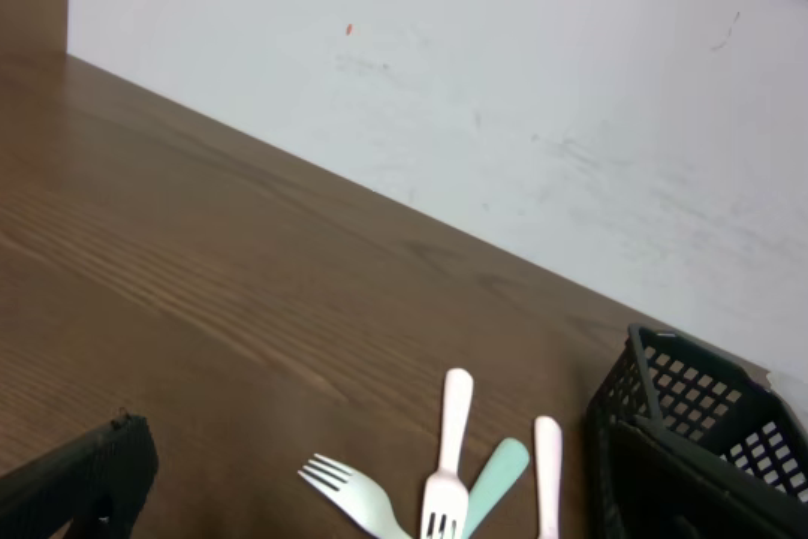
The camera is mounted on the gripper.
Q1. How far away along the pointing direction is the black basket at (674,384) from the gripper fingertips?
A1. 23.1cm more.

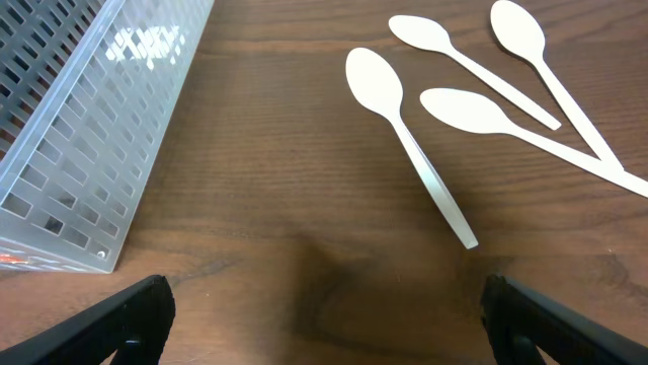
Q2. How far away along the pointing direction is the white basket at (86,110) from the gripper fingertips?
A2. 9.8cm more.

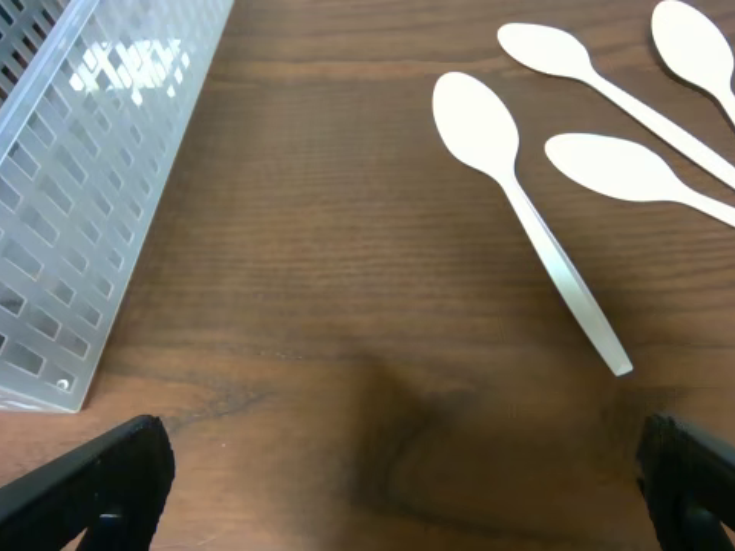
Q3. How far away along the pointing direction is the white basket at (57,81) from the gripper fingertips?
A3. 11.7cm more.

